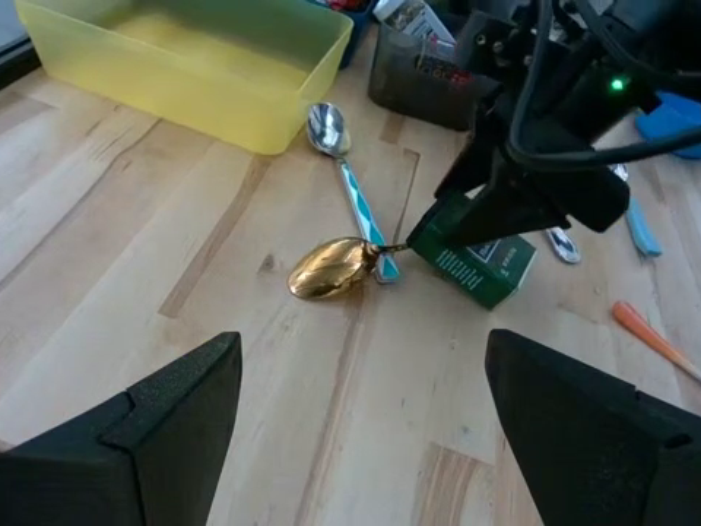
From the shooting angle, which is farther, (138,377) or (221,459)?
(138,377)

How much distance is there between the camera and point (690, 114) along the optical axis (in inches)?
23.67

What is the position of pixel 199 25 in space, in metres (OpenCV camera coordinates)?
(-0.171, -0.268, 0.524)

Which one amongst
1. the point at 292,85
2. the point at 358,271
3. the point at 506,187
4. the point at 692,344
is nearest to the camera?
the point at 506,187

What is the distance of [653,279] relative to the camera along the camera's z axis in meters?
0.420

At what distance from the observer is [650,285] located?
415mm

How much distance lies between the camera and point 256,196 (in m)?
0.372

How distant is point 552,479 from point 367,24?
0.548m

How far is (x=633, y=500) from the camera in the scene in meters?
0.066

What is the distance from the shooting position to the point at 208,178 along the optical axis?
37.3 centimetres

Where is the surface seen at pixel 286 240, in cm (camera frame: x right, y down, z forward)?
(-4.8, -1.7, 34.9)

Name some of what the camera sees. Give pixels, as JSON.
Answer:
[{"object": "yellow bin", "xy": [196, 59]}]

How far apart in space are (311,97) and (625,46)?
0.241m

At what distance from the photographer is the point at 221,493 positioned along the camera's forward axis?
0.748ft

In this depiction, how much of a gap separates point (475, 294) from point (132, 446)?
1.017ft

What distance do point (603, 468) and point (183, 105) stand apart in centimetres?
40.3

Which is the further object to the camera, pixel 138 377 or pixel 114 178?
pixel 114 178

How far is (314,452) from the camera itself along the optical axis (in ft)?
0.830
